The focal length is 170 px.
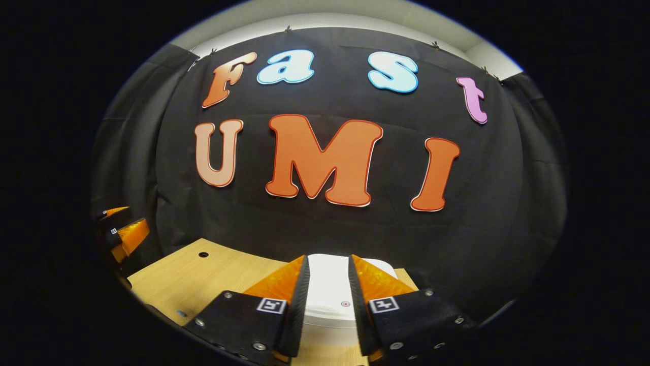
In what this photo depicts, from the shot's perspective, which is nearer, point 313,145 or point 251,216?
point 313,145

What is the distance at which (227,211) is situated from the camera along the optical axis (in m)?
0.583

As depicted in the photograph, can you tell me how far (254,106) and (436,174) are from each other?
26.97 inches

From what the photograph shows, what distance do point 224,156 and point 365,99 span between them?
1.791ft

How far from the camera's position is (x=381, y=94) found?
42.2 cm

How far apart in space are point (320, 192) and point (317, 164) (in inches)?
3.92

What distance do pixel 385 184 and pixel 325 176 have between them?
191 mm

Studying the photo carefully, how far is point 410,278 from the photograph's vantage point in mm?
522

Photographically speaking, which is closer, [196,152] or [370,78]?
[370,78]

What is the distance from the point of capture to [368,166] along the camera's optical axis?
477mm

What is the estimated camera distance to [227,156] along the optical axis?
1.706ft

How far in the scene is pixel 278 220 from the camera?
1.839 ft

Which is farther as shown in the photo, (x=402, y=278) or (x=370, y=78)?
(x=402, y=278)

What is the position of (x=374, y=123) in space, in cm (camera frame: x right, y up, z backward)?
(14.7, 21.8, -44.5)

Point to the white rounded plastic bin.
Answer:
(332, 295)

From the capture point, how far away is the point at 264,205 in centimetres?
55.1

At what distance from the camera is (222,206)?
581 millimetres

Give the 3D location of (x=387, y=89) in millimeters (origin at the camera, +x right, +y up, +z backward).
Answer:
(202, 362, -416)
